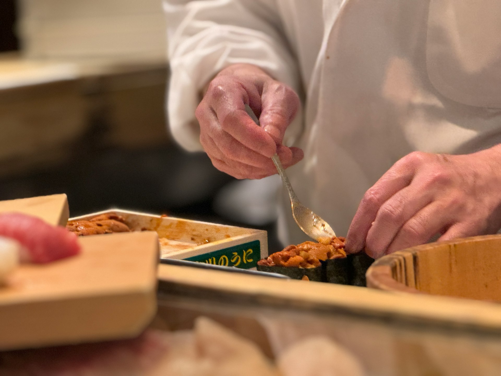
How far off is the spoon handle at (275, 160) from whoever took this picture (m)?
0.648 metres
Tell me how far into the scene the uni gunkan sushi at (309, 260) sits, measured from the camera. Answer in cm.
55.4 centimetres
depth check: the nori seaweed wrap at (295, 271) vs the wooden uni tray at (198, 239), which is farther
The wooden uni tray
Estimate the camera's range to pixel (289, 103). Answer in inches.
27.4 inches
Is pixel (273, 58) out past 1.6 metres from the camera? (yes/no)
No
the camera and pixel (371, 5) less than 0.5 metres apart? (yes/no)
No
